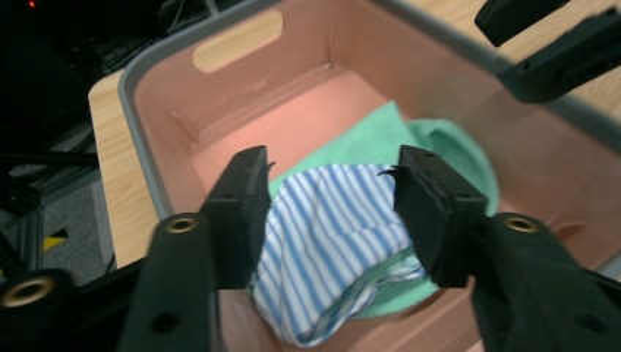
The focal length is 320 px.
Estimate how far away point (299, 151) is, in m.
0.27
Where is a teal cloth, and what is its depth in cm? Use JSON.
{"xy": [369, 143], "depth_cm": 22.7}
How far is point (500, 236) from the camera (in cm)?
6.7
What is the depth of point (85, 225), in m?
1.14
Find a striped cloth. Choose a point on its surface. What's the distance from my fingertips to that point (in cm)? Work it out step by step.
Where the fingertips would meet: at (338, 181), depth ≈ 11.2 cm
Striped cloth: at (334, 231), depth ≈ 18.4 cm
Forward = object depth − fingertip depth = 18.4 − 11.2 = 7.2 cm
Right of the fingertips ≈ 0.4 cm
Down from the fingertips ≈ 3.0 cm
Distance = √(forward² + right² + down²) = √(7.2² + 0.4² + 3.0²) = 7.8 cm
